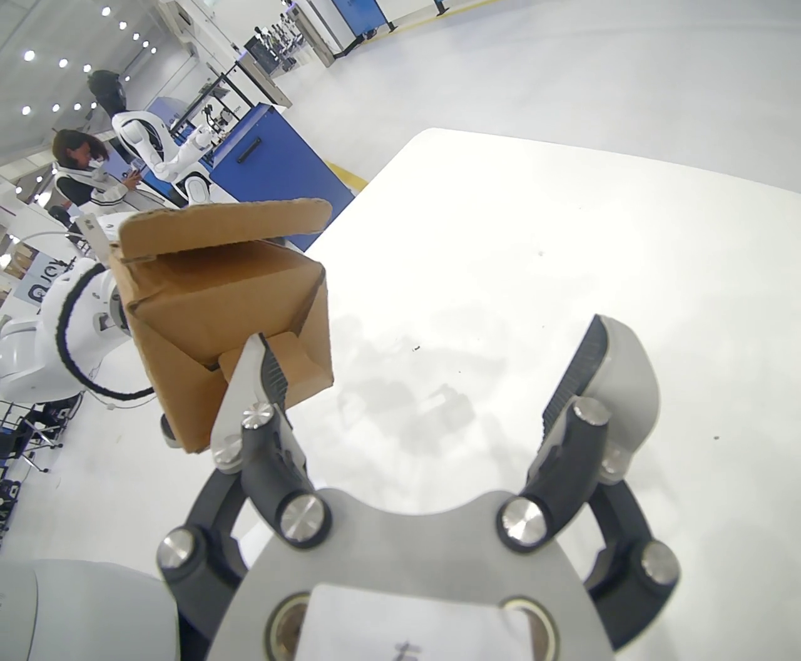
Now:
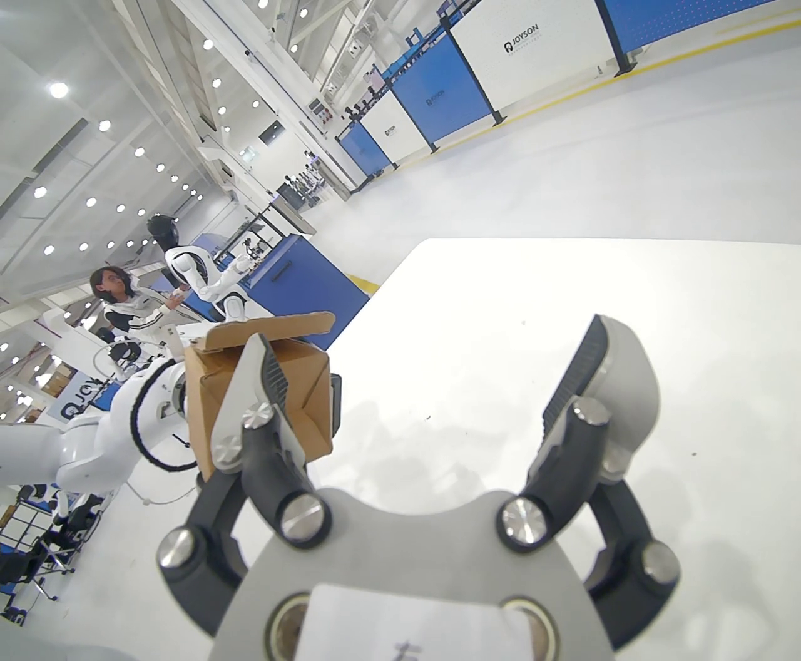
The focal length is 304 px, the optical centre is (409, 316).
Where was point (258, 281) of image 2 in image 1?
[221, 161]
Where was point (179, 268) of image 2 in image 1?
[129, 138]
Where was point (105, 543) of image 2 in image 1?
[90, 418]
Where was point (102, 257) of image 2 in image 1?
[49, 123]
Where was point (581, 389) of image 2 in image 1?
on the gripper
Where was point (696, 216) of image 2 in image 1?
[722, 141]
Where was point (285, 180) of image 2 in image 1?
[255, 33]
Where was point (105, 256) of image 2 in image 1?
[51, 121]
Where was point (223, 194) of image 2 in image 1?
[180, 48]
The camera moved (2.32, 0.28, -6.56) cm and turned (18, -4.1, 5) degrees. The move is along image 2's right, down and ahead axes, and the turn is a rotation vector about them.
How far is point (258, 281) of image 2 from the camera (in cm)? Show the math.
In image 1: (221, 161)
Lens distortion: too large to triangulate
Depth: about 157.2 cm
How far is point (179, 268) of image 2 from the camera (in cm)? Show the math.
In image 1: (129, 138)
Lens distortion: too large to triangulate
Depth: about 229.2 cm
